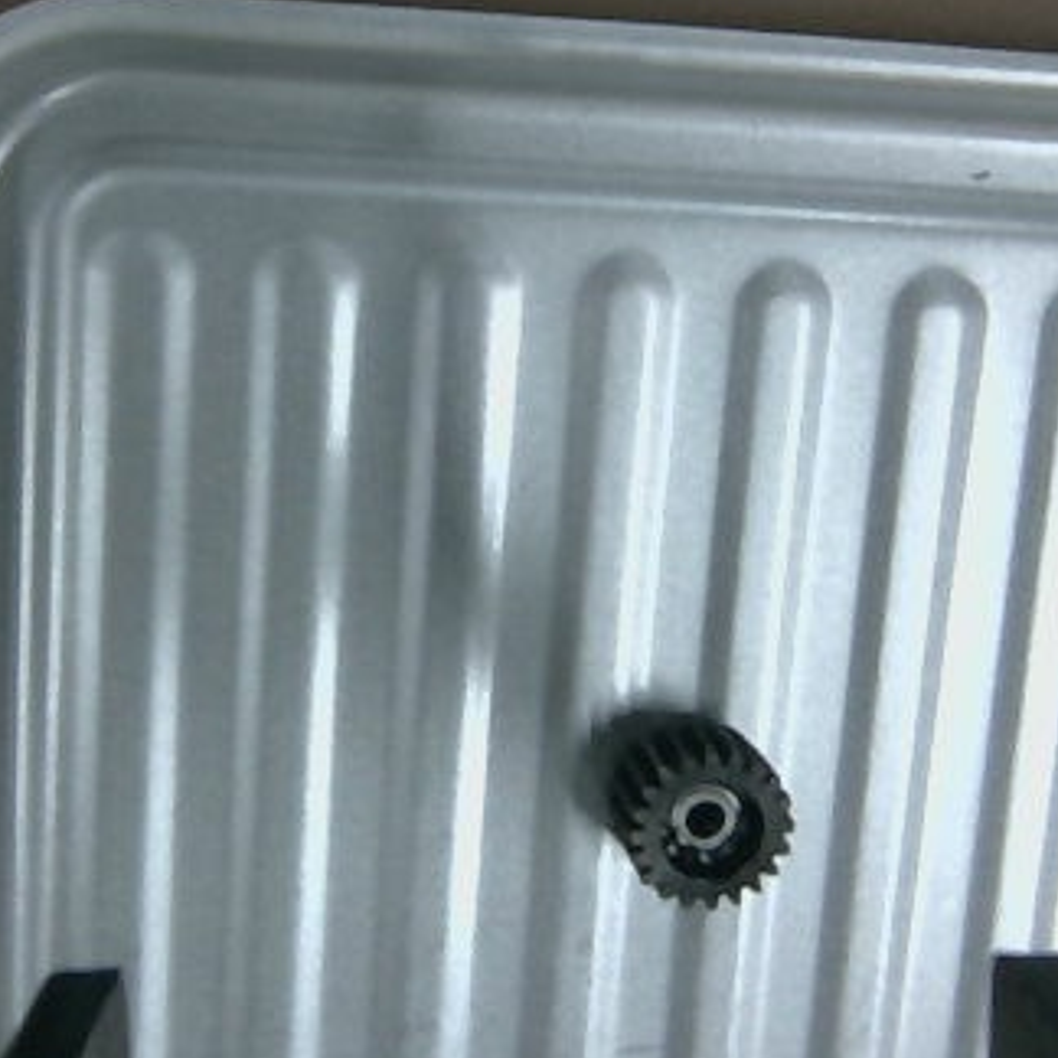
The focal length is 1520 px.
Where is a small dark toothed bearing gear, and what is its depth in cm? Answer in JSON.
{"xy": [703, 814], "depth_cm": 19.7}
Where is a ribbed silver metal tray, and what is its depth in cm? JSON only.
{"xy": [383, 393], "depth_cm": 19.1}
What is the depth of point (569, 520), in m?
0.20
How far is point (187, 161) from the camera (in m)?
0.18
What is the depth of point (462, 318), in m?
0.19
